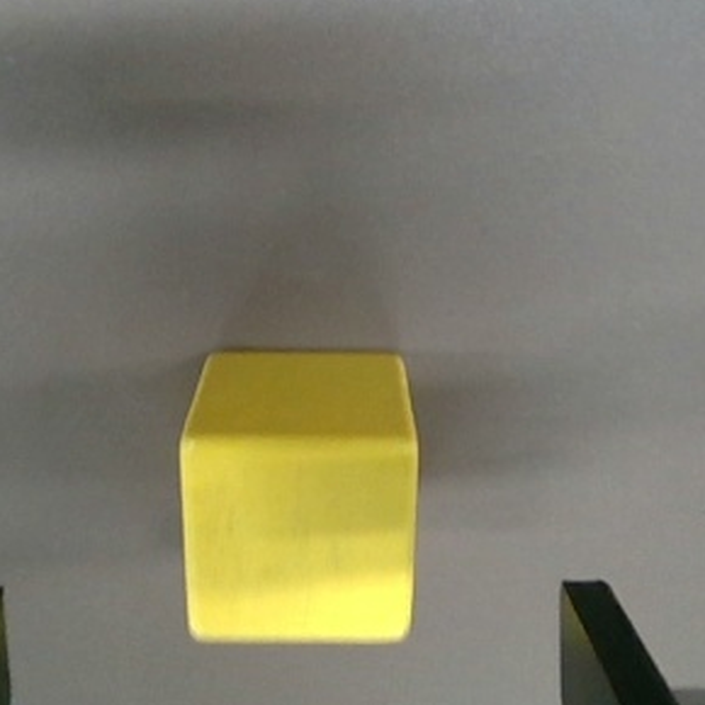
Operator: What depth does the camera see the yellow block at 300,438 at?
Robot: around 19.9 cm
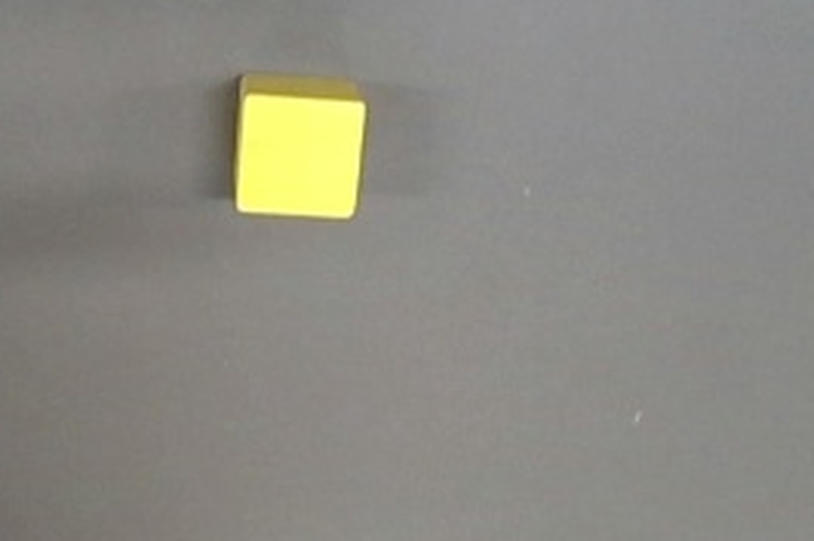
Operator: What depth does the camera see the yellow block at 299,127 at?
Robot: around 48.4 cm
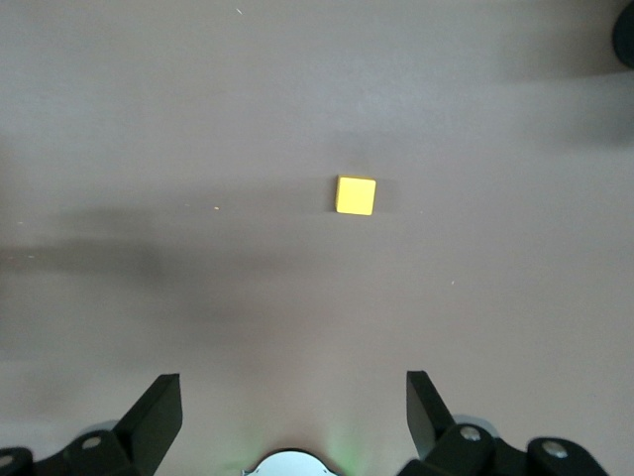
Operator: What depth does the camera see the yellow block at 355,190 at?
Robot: around 53.7 cm
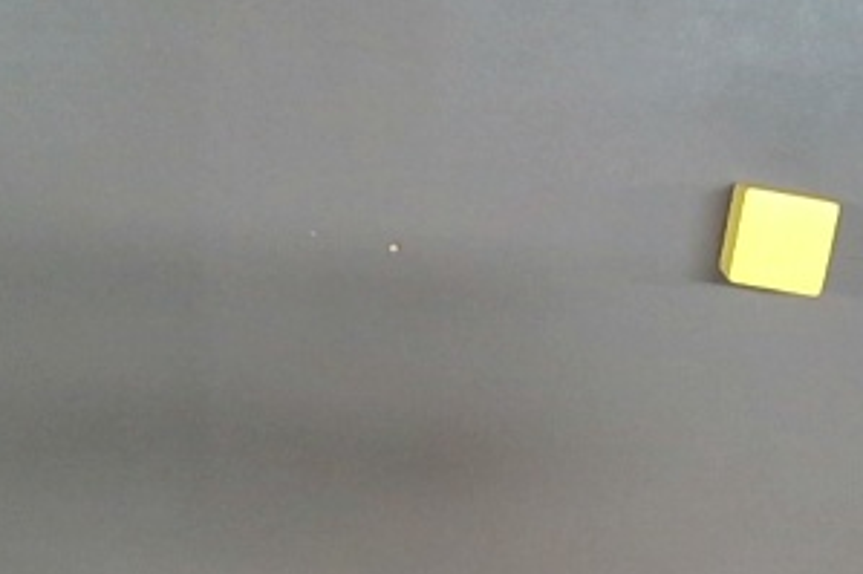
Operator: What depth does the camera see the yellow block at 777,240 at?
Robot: around 58.0 cm
